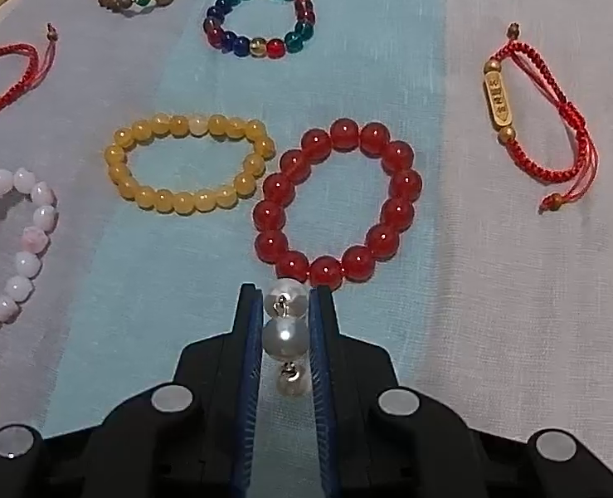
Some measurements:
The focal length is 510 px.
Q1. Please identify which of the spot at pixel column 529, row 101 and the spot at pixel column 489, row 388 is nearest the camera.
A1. the spot at pixel column 489, row 388

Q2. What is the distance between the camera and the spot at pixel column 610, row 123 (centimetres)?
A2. 21.7 cm

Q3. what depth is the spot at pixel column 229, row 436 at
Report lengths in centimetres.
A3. 7.5 cm

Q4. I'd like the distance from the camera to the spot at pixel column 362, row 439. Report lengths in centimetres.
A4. 7.6 cm

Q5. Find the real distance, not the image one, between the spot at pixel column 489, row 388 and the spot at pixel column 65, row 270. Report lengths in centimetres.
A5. 18.6 cm

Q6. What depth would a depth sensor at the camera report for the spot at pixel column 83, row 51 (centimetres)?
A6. 26.2 cm

